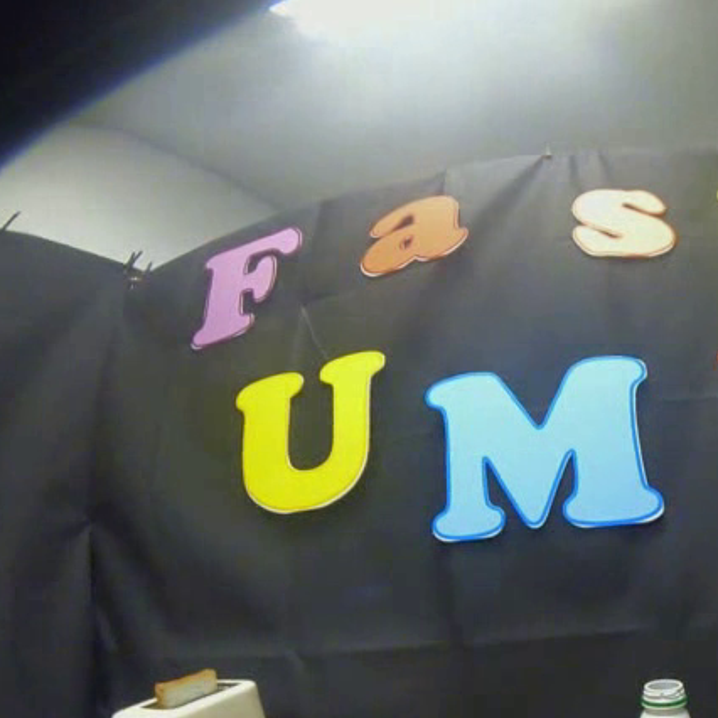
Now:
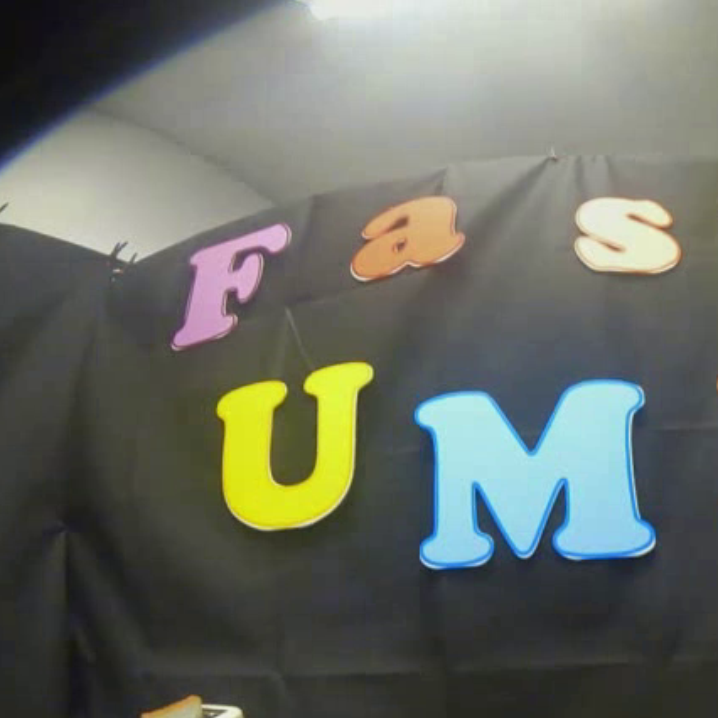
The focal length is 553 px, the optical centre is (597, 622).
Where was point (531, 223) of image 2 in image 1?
[531, 216]
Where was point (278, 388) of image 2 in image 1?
[295, 379]
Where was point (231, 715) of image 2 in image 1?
[244, 687]
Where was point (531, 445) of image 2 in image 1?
[539, 420]
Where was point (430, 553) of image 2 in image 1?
[443, 527]
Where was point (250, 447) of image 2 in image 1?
[268, 435]
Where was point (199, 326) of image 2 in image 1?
[217, 325]
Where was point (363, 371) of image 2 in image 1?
[375, 359]
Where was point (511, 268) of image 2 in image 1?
[513, 258]
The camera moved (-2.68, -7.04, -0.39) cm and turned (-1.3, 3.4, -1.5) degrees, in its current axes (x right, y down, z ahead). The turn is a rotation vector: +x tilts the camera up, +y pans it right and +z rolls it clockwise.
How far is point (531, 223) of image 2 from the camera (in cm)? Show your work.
Same point in image 1: (531, 216)
Lens distortion: too large to triangulate
Depth by eye ≈ 70.9 cm
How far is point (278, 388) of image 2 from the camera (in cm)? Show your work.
Same point in image 1: (295, 379)
Lens distortion: too large to triangulate
Depth by eye ≈ 74.1 cm
